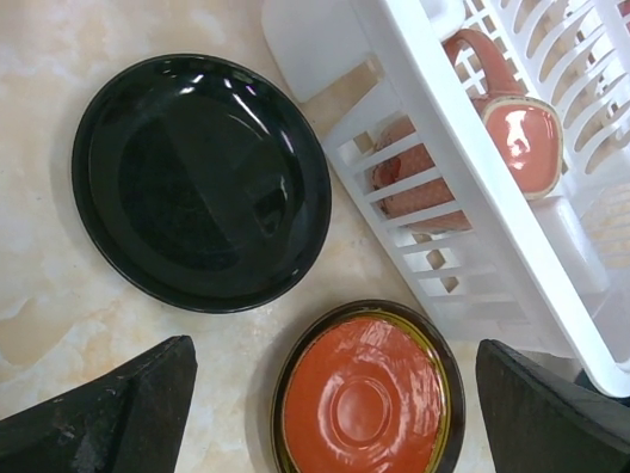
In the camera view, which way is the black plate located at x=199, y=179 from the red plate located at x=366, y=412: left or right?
left
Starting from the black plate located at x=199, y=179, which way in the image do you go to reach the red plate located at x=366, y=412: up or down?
down
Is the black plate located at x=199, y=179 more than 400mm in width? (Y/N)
N
